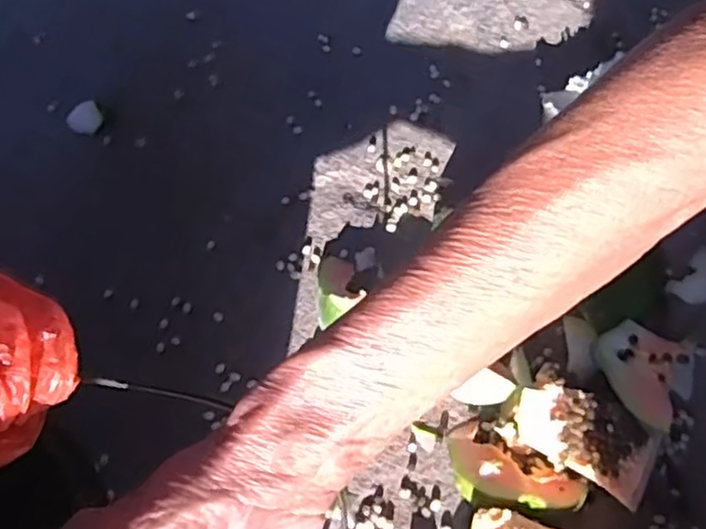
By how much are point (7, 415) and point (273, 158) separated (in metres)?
0.349

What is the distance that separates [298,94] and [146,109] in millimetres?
127

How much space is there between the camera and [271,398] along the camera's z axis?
0.206 m

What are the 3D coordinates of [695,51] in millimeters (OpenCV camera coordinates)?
(103, -64, 198)

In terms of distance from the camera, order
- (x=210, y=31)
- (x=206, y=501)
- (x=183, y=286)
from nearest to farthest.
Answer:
(x=206, y=501) < (x=183, y=286) < (x=210, y=31)

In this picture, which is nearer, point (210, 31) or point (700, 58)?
point (700, 58)

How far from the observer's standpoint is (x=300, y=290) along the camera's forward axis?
503 mm

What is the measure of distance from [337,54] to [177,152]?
164 millimetres

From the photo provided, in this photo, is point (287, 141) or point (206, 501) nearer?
point (206, 501)

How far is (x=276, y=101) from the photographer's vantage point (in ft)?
1.854

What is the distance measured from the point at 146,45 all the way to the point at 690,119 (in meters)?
0.505

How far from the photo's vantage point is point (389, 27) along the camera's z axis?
0.602 metres

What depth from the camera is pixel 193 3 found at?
60.8cm

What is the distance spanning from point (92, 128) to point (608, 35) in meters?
0.445

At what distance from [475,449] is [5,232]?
39.2 centimetres

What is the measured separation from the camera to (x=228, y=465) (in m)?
0.200

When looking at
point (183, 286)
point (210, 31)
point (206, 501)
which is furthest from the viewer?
point (210, 31)

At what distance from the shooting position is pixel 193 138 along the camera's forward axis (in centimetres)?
55.5

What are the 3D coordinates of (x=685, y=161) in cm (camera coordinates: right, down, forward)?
(10.0, -3.1, 20.0)

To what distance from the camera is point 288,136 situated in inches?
21.74

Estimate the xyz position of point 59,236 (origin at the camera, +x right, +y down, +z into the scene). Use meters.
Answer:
(-0.226, -0.022, 0.527)

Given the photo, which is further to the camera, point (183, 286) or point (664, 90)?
point (183, 286)

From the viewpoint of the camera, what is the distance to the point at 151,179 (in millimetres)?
541
